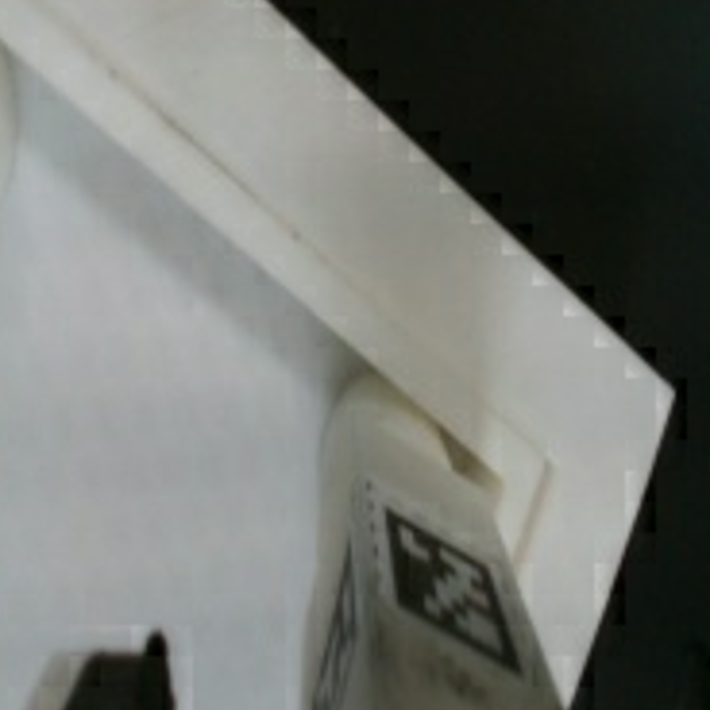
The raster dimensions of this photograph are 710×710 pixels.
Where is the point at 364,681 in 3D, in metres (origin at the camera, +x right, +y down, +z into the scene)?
(0.001, 0.022, 0.074)

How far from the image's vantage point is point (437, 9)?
0.147 metres

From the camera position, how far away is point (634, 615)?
168 millimetres

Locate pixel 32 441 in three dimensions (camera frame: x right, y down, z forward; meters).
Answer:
(-0.080, 0.012, 0.156)

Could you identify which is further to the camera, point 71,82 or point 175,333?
point 175,333

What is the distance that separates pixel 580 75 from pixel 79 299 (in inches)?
4.99

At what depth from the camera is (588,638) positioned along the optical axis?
0.137m

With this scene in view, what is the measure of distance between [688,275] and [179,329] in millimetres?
131

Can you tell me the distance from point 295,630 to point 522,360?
0.247ft

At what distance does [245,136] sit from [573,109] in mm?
82

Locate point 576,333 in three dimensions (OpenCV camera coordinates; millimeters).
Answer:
(48, -3, 129)

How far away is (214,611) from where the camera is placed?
0.536ft

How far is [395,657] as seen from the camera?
0.075m

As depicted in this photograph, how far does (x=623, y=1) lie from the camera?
14.8 cm

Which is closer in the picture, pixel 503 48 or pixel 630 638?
pixel 503 48

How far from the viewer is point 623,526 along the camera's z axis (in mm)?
134

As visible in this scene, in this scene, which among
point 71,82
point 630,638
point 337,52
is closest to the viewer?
point 71,82

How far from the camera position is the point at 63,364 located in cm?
15.4

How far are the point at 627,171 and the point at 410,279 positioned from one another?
0.216 ft

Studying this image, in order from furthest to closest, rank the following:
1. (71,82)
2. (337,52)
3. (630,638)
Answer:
1. (630,638)
2. (337,52)
3. (71,82)

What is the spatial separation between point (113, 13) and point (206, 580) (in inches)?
3.24

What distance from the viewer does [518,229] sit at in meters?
0.154

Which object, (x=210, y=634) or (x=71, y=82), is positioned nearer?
(x=71, y=82)
